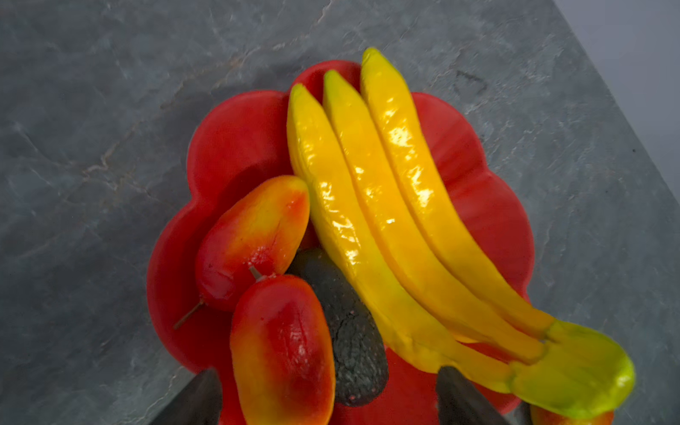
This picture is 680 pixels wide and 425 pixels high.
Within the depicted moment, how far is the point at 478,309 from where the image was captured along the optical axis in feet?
0.620

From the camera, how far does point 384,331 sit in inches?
7.45

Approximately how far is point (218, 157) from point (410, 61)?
0.231 meters

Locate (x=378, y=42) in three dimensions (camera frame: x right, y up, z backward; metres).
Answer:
(0.038, 0.160, -0.300)

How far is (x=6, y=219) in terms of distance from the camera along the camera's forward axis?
15.9 cm

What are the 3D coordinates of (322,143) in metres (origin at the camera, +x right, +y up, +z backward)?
(-0.012, 0.040, -0.182)

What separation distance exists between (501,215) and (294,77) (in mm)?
202

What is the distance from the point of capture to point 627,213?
366mm

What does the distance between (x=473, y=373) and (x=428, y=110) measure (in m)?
0.172

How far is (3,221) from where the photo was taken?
158mm

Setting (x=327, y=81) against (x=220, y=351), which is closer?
(x=220, y=351)

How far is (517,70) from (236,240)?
0.384 m

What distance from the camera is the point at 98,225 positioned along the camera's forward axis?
175 mm

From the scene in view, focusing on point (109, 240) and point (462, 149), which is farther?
point (462, 149)

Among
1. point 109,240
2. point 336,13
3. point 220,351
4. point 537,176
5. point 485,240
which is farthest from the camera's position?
point 537,176

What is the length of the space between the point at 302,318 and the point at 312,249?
0.064 meters

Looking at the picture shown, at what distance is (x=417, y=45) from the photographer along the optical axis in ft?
1.045

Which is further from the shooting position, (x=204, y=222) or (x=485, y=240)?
(x=485, y=240)

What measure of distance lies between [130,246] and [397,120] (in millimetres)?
193

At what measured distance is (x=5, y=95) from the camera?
0.175 meters

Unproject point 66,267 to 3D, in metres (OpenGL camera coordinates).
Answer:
(-0.167, -0.032, -0.163)

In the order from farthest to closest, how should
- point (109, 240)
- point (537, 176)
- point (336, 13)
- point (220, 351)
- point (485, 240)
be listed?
1. point (537, 176)
2. point (336, 13)
3. point (485, 240)
4. point (109, 240)
5. point (220, 351)

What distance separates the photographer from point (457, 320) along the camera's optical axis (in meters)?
0.185
